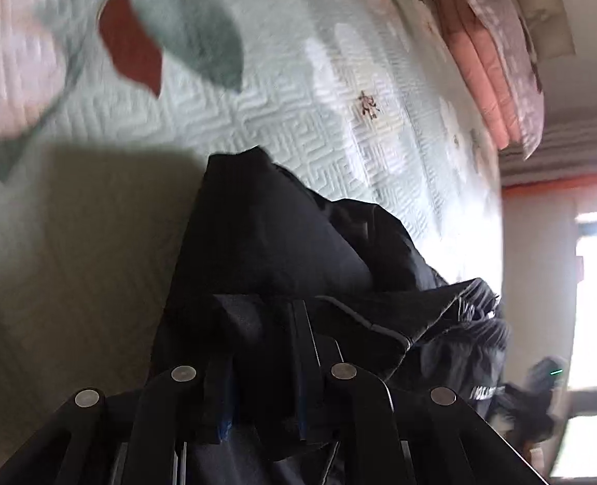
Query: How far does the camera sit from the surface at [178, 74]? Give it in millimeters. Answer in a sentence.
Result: Measured from the camera, the surface at [178, 74] is 195mm away.
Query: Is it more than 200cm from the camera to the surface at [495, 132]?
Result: no
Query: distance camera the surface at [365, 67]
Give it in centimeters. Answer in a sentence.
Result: The z-distance from the camera to the surface at [365, 67] is 38.4cm.
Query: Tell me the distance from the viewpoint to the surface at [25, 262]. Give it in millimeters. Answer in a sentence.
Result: Seen from the camera, the surface at [25, 262] lies at a depth of 125mm.
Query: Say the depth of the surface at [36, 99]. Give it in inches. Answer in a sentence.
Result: The range from the camera to the surface at [36, 99] is 4.9in.
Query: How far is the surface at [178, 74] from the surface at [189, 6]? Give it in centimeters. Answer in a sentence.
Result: A string stretched from the surface at [178, 74] to the surface at [189, 6] would measure 7.4cm.
